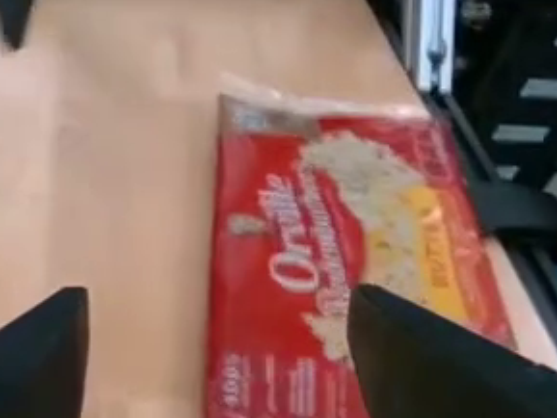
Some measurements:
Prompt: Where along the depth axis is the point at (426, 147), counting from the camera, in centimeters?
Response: Maybe 28.4 cm.

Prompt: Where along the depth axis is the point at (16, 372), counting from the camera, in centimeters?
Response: Maybe 6.8 cm.

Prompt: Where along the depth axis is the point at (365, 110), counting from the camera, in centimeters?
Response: Maybe 30.2 cm.

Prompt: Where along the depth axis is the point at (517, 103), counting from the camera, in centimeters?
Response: Maybe 50.6 cm.

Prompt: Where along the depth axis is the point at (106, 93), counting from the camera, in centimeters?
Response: Maybe 28.7 cm.

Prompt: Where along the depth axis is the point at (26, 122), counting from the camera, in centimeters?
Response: Maybe 26.1 cm.

